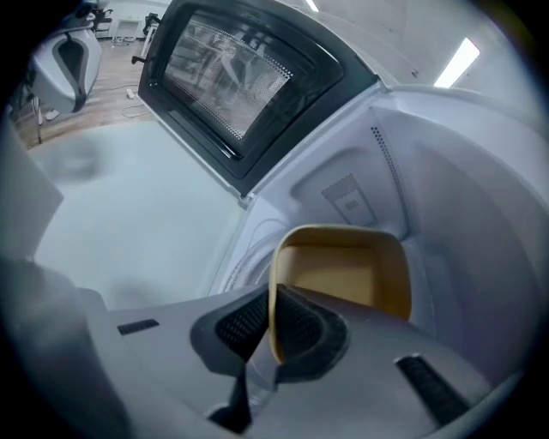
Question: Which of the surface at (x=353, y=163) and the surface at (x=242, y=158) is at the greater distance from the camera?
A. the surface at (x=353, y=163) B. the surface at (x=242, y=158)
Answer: B

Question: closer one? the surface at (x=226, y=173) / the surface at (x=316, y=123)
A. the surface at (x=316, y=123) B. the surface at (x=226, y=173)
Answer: A

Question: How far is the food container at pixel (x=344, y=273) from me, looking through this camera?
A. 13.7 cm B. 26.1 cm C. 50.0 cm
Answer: A

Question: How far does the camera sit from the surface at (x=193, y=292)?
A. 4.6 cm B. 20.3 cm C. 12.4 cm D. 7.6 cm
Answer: C

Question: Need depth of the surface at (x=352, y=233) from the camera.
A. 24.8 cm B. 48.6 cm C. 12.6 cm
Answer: C

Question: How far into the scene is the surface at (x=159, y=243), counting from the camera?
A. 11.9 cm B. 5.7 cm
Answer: A

